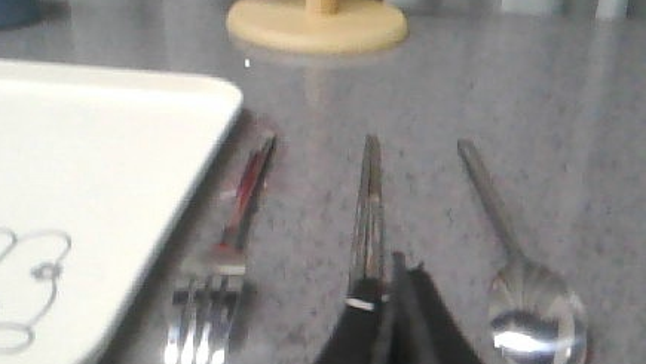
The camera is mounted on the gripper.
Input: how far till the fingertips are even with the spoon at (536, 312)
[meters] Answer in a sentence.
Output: For the fingertips to be even with the spoon at (536, 312), the arm must advance 0.131 meters.
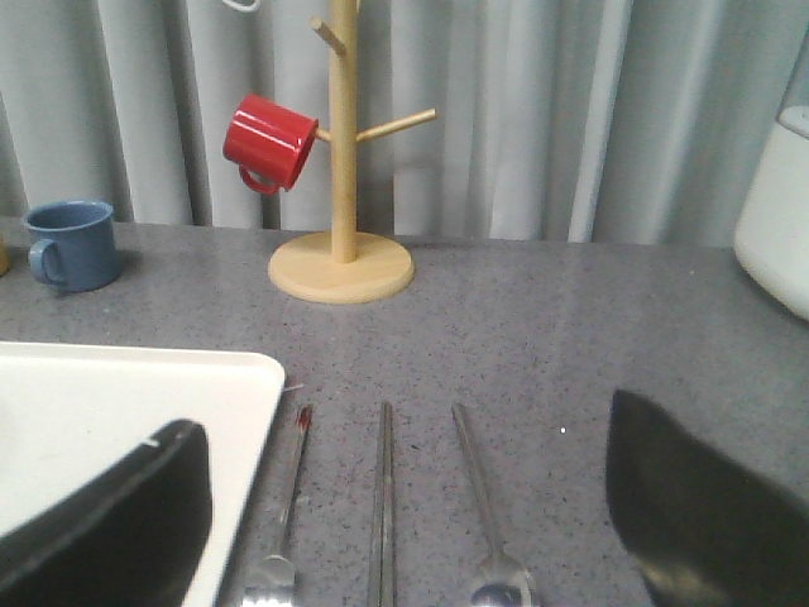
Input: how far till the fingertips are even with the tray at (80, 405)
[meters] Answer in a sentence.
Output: For the fingertips to be even with the tray at (80, 405), the arm must advance 0.285 meters.
